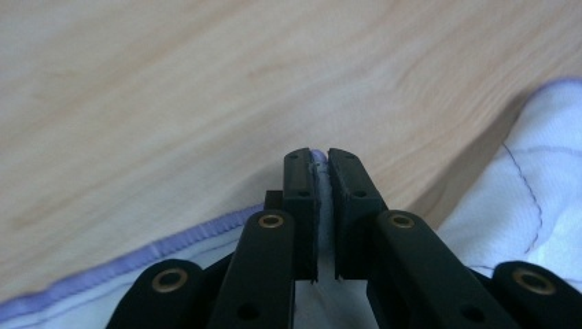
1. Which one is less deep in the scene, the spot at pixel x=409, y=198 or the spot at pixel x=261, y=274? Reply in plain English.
The spot at pixel x=261, y=274 is closer to the camera.
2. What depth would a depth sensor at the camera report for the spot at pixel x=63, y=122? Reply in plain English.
13.7 cm, roughly.
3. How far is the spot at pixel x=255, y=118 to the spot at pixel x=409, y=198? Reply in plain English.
Estimated: 7.4 cm.
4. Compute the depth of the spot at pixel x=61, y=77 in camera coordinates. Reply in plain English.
Around 14.6 cm.
